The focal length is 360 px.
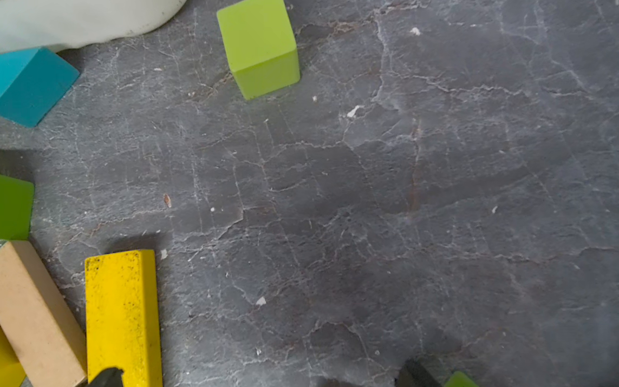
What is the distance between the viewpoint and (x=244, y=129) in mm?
182

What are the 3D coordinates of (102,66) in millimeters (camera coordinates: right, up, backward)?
(-117, 67, -189)

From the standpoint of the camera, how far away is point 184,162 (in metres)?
0.181

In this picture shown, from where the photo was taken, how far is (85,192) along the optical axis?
0.588 feet

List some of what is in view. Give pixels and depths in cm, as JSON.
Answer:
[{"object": "long yellow bar", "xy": [123, 353], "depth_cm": 15.3}]

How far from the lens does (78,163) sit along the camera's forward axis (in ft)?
0.596

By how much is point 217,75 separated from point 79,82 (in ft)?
0.265

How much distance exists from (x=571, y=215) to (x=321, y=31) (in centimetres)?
13.6

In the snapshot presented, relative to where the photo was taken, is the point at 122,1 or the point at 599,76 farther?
the point at 599,76

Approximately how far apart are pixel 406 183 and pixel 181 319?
0.401ft

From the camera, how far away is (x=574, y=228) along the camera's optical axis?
173 mm

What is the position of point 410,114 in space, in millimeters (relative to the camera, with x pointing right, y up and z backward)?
(46, 35, -182)

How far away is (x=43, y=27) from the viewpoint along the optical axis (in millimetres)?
156

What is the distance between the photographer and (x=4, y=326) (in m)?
0.155

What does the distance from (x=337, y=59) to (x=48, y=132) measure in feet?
0.533

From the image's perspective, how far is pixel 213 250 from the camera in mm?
174
